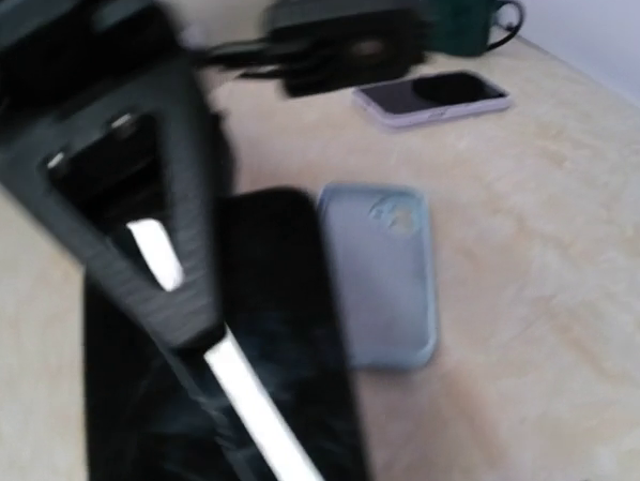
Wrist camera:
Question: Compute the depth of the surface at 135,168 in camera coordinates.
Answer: 161 millimetres

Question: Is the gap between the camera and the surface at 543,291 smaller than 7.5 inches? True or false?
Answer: false

